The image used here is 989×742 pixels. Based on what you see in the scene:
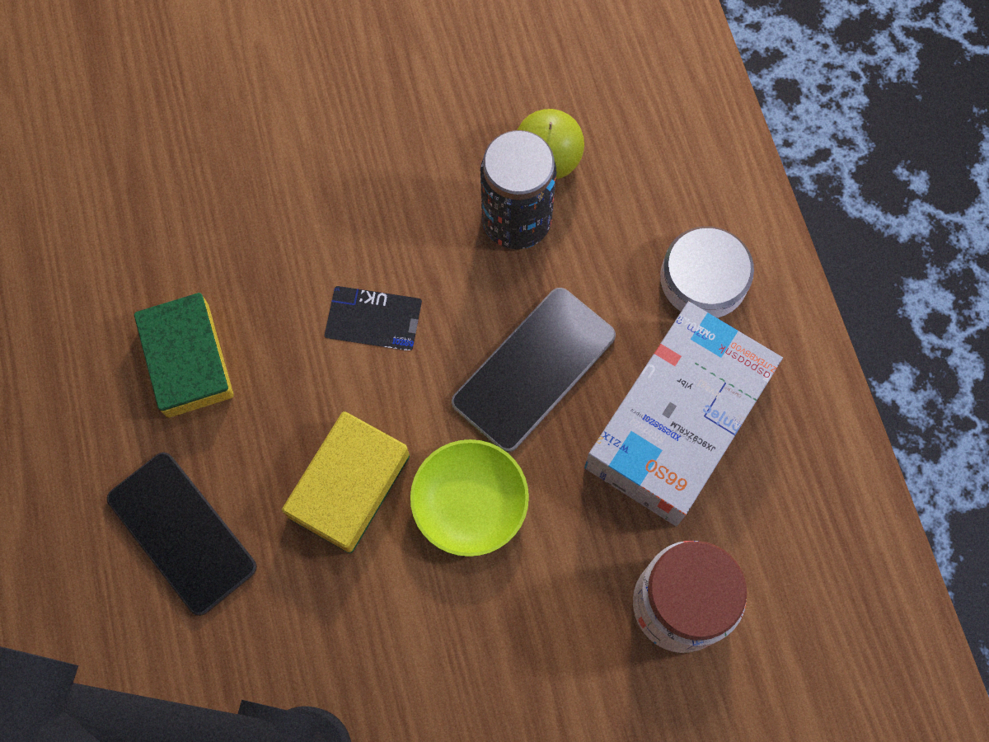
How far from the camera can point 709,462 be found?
1039 mm

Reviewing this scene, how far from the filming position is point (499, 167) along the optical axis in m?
1.05

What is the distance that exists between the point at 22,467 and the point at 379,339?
1.146ft

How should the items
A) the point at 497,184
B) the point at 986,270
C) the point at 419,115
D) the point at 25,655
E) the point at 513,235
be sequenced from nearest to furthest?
the point at 25,655
the point at 497,184
the point at 513,235
the point at 419,115
the point at 986,270

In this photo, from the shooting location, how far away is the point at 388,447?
3.500 feet

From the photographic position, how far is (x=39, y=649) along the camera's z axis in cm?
104.9

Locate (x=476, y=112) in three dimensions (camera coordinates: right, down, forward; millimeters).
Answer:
(-18, -263, 1210)

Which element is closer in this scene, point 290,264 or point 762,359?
point 762,359

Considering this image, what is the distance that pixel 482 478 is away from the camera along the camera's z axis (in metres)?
1.09

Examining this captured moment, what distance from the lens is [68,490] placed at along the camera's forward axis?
1092mm

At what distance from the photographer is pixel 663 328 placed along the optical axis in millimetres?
1138

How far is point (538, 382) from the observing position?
43.83 inches

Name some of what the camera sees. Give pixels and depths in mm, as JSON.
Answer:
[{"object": "can", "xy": [707, 270], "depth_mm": 1118}]

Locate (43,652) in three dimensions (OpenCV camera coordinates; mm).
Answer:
(-398, 248, 1048)

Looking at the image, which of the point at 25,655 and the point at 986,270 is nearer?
the point at 25,655

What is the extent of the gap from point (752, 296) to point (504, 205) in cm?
26.3

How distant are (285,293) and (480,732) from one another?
448mm

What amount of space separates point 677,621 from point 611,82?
56.3 centimetres
